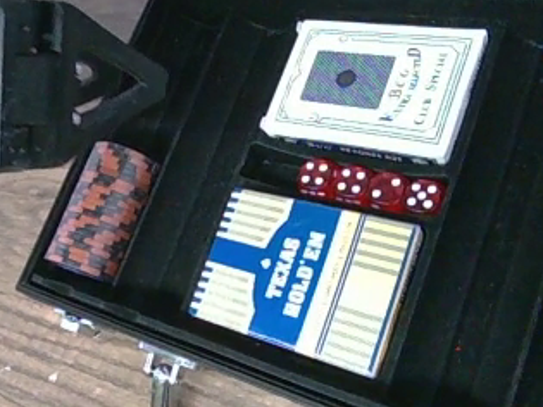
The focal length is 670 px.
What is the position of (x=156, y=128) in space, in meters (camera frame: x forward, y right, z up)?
(0.385, -0.067, 0.043)

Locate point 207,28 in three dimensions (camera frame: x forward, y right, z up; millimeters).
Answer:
(396, -38, 103)

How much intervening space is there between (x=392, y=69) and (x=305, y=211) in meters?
0.078

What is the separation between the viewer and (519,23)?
0.312m

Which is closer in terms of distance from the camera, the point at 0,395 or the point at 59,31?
the point at 59,31

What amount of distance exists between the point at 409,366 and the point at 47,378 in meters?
0.199

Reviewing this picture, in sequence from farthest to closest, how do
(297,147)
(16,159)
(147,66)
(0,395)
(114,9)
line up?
(114,9), (0,395), (297,147), (147,66), (16,159)

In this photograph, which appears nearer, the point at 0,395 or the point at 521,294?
the point at 521,294

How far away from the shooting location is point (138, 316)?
31.4cm

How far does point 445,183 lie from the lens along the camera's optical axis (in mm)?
303

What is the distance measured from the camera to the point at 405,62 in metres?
0.323

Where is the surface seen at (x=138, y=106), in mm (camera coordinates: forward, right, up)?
(310, -62, 45)

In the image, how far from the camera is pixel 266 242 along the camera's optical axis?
0.311m

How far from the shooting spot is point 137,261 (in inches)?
13.39

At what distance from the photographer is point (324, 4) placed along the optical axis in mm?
346

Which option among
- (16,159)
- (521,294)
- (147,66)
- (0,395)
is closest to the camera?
(16,159)

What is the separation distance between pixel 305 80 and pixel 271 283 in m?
0.105

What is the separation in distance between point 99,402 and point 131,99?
0.520 feet

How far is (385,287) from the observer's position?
0.284m

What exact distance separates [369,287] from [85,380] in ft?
0.539

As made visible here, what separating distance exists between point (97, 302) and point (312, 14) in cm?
18.4

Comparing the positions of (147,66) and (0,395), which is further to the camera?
(0,395)

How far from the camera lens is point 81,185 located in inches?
13.56
